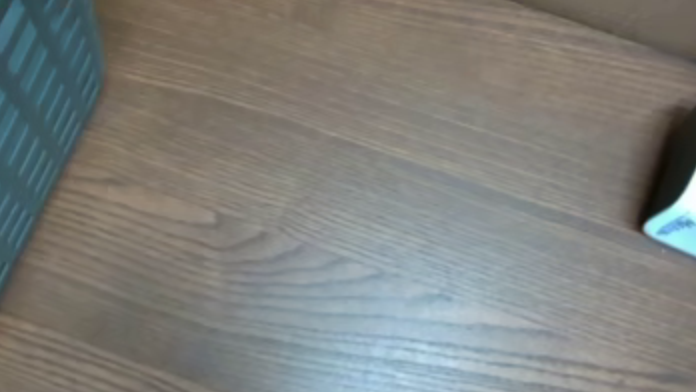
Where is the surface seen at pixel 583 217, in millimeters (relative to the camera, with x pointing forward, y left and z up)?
(527, -180, -17)

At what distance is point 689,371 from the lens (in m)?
0.507

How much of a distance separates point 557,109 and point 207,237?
0.975 ft

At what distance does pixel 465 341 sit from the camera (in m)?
0.485

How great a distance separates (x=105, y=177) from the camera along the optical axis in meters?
0.476

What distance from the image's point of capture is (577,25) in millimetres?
572

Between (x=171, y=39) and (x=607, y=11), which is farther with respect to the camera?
(x=607, y=11)

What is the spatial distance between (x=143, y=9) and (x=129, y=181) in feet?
0.474

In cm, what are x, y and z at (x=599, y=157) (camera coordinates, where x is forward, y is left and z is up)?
(54.3, -19.6, 3.0)

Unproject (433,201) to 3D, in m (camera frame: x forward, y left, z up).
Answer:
(0.511, -0.064, -0.005)

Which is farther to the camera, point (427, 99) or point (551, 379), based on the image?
point (427, 99)

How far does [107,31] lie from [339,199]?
0.748 ft

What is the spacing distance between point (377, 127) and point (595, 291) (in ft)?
0.681

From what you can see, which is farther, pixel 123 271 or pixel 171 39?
pixel 171 39

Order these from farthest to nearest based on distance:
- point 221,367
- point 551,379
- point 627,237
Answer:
point 627,237, point 551,379, point 221,367

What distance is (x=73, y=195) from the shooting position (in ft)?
1.536

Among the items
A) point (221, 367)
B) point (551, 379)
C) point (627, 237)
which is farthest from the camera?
point (627, 237)

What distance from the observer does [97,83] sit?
45.2 cm

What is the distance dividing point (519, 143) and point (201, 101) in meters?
0.252

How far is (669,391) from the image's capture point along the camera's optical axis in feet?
1.641

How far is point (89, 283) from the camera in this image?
0.453m

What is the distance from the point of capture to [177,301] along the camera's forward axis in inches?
18.10

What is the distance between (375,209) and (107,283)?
0.681ft
